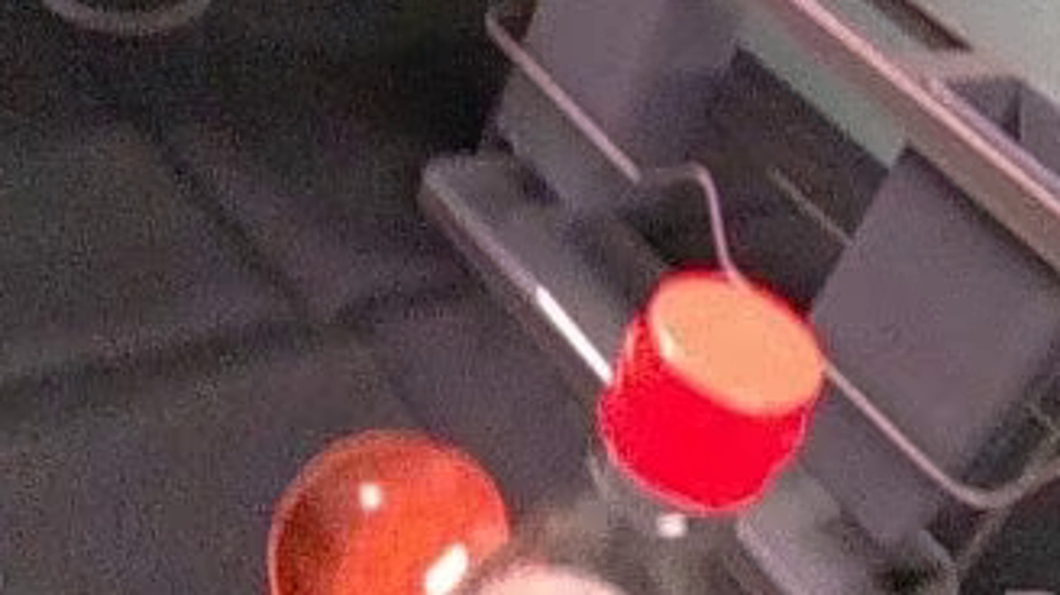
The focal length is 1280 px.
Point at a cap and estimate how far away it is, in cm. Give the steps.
Location: (719, 370)
Edges: (662, 492), (762, 292)
Apparent size = sqrt((762 - 662)**2 + (492 - 292)**2) = 224 px
Real size ~ 3.5 cm
Distance from the camera = focal length * real size / apparent size = 1280 * 3.5 / 224 = 20.0 cm
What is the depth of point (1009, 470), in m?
0.489
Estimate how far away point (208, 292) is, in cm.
40.9
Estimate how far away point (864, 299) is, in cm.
35.7
